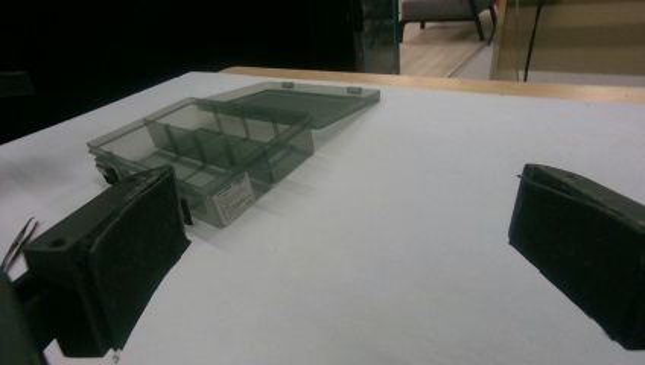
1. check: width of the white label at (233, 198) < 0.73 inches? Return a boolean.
False
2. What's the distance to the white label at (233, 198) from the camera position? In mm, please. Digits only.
255
